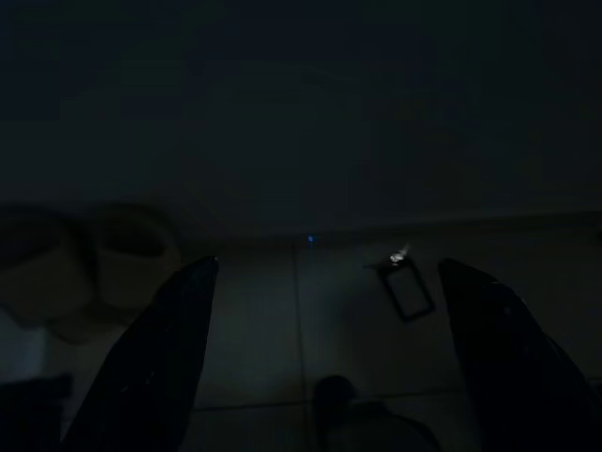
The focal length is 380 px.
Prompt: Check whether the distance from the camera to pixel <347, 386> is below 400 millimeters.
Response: no

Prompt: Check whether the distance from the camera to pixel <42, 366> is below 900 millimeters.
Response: yes

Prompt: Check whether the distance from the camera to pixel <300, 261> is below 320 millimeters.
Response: no

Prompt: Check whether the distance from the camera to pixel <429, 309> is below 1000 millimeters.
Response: yes

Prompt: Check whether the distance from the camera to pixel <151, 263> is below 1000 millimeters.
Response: yes

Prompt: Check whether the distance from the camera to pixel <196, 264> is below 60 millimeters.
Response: no

